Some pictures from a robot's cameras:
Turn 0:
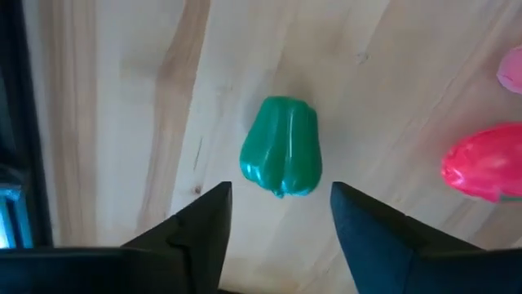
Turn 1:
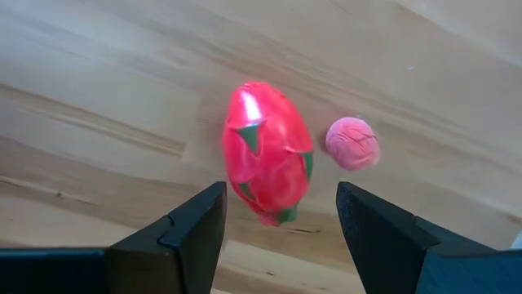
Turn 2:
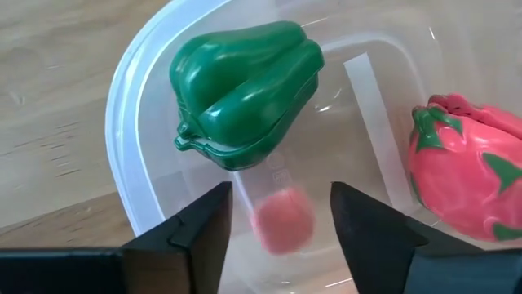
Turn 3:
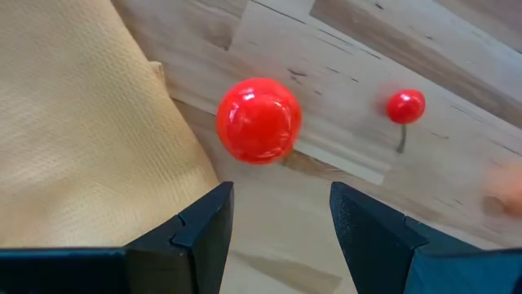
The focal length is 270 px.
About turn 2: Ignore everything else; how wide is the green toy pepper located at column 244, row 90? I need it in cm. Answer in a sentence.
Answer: A gripper closing on the green toy pepper located at column 244, row 90 needs an opening of about 4.9 centimetres.
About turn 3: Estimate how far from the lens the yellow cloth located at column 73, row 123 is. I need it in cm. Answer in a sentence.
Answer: Along the camera's viewing axis, the yellow cloth located at column 73, row 123 is 16.9 centimetres out.
